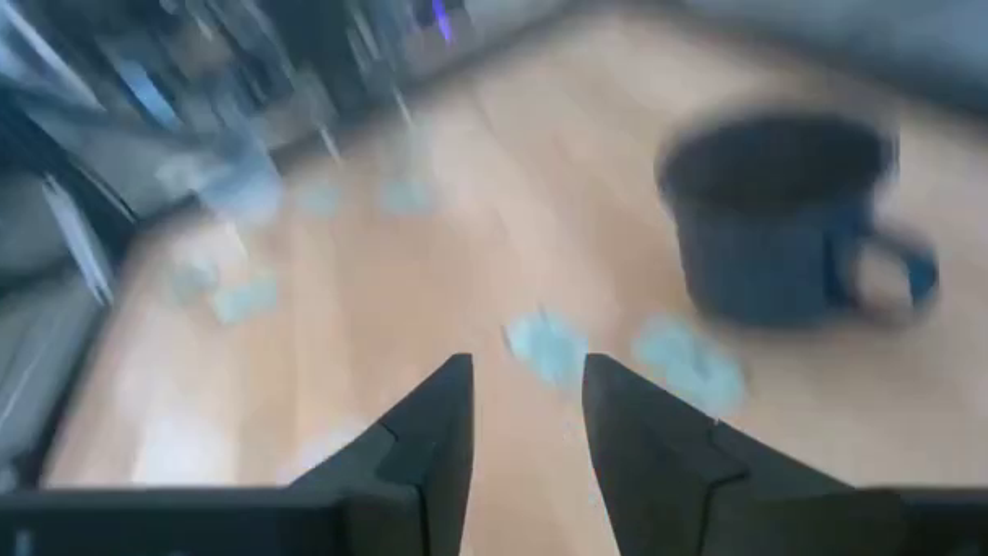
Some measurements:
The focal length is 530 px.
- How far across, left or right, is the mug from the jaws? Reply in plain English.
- Relative to the jaws, the side-to-side position of the mug is 4.7 inches to the right.
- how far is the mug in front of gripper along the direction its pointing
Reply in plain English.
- In the gripper's forward direction, the gap from the tips to the mug measures 5.3 inches.
